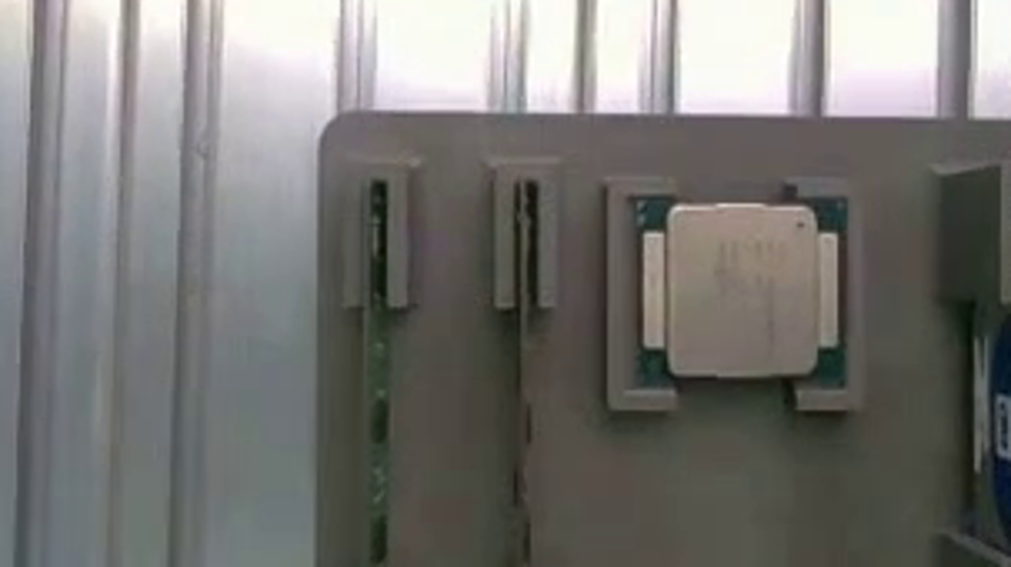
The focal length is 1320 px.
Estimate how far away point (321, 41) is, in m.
0.343
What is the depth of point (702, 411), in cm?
33.7
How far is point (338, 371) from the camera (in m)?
0.336
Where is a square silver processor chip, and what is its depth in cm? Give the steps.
Position in the image: (745, 305)
Edge pixels: (744, 205), (744, 378)
Size in pixels = 378 - 205 = 173 px
Physical size: about 4.3 cm
Depth = focal length * physical size / size in pixels = 1320 * 4.3 / 173 = 32.8 cm
